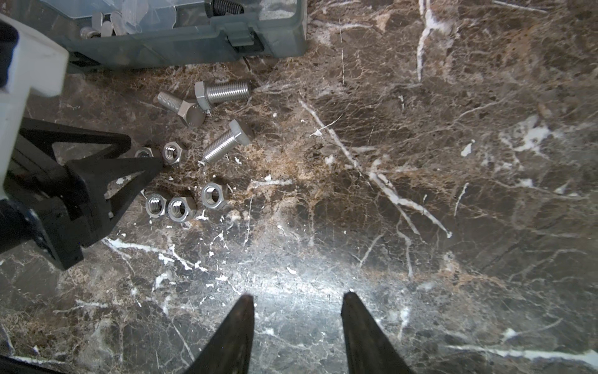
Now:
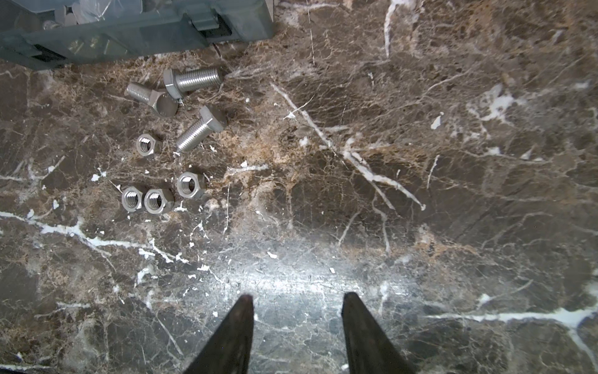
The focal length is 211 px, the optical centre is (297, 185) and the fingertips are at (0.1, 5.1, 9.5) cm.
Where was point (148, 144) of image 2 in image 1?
[174, 152]
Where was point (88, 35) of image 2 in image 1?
[125, 45]
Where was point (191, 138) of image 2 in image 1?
[217, 150]
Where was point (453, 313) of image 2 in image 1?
[476, 345]
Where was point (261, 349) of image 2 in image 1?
[275, 364]
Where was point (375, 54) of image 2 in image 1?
[406, 77]
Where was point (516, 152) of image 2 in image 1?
[550, 186]
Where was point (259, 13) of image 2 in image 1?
[295, 33]
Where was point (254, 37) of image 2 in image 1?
[286, 54]
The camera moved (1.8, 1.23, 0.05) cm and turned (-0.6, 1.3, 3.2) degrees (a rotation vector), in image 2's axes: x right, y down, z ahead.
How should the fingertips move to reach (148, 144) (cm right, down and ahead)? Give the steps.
In image 1: (174, 152)
Lens distortion: small
Corrected for the turn = (174, 152) rotated by (0.6, -1.3, -3.2) degrees = (166, 156)
Shift in x = 166 - 148 = 18 px
Pixels from centre = 166 - 297 = -131 px
Depth = (focal length * move right - pixels from centre * move ahead) / shift = (211 * 1.8 - (-131) * 0.05) / 18 = (379.8 - (-6.55)) / 18 = 386.35 / 18 = 21.5 cm
Right of the camera ~ -15.4 cm
Down from the camera ~ -3.9 cm
Offset = (right, down, depth) - fingertips = (-15.4, -3.9, 21.5) - (0.1, 5.1, 9.5) = (-15.5, -9.0, 12.0) cm
If I closed now, would that point be between the fingertips? no
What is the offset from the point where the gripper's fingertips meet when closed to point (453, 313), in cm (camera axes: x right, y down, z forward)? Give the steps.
In image 1: (476, 345)
Lens distortion: small
Corrected for the turn = (476, 345) rotated by (0.6, -1.3, -3.2) degrees = (475, 329)
Shift in x = 475 - 453 = 22 px
Pixels from centre = 475 - 297 = 178 px
Depth = (focal length * move right - pixels from centre * move ahead) / shift = (211 * 1.8 - 178 * 0.05) / 22 = (379.8 - 8.9) / 22 = 370.9 / 22 = 16.9 cm
Right of the camera ~ 12.6 cm
Down from the camera ~ 9.6 cm
Offset = (right, down, depth) - fingertips = (12.6, 9.6, 16.9) - (0.1, 5.1, 9.5) = (12.5, 4.5, 7.4) cm
If I closed now, would that point be between the fingertips? no
